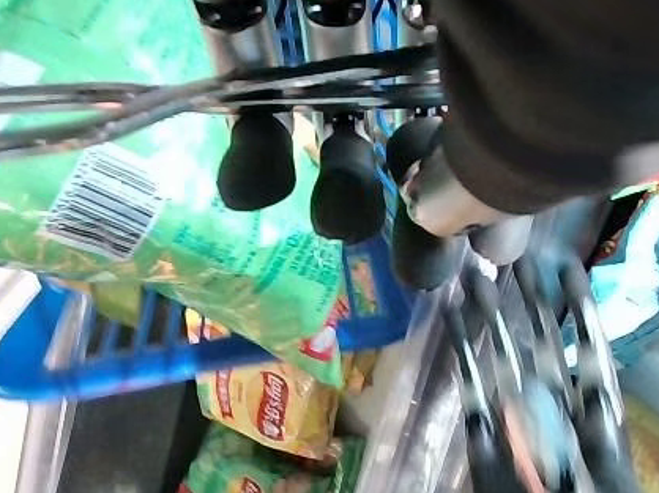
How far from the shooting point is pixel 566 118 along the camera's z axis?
5.9cm

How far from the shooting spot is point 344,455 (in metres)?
0.644

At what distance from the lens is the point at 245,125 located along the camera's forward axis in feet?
0.401

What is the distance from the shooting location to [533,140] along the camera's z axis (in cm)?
6.5

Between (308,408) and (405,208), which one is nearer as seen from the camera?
(405,208)

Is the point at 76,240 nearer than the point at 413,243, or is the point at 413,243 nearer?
the point at 413,243

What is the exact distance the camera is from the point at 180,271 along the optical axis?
0.706 feet

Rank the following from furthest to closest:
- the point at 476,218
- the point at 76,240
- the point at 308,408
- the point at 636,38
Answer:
the point at 308,408
the point at 76,240
the point at 476,218
the point at 636,38

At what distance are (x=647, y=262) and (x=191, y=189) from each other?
1.232 ft

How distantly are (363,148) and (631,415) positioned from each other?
473mm

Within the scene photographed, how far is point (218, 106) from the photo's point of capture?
0.122 m

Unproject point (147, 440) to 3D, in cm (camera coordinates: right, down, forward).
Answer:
(-25.7, 27.4, 70.7)

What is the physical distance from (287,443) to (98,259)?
500 millimetres

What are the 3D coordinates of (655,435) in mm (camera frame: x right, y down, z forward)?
(304, 177, 450)

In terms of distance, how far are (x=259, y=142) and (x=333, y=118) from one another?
2.4 cm

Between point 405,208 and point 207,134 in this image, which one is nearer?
point 405,208

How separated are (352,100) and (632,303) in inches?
15.18

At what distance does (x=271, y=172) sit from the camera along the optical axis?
0.401 ft

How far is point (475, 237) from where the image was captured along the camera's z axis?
12.6 centimetres

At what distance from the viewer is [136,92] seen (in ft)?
0.454

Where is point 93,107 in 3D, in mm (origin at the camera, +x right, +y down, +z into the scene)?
(-68, -40, 145)

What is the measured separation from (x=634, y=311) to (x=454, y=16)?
0.427m

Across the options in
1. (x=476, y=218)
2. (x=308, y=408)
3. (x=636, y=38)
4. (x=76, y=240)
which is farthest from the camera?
(x=308, y=408)
